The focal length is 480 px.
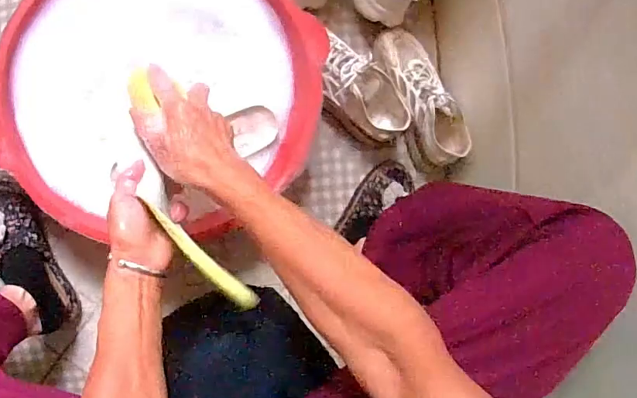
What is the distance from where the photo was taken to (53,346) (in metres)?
0.645

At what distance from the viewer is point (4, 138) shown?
0.478 metres

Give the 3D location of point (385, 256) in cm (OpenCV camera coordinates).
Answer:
(8.3, 6.9, 58.1)

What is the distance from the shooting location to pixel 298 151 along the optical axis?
1.951 ft

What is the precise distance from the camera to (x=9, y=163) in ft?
1.573

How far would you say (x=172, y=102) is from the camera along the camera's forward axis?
0.420 metres

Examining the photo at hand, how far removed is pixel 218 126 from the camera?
43.9cm

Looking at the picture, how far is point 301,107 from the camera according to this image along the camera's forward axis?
0.597 metres

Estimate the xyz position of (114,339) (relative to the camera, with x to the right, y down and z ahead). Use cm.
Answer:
(-16.3, 11.4, 34.7)

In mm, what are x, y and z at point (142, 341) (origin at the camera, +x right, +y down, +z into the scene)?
(-144, 119, 362)

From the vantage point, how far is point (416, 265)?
53.7cm

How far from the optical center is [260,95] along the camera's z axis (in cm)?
60.9
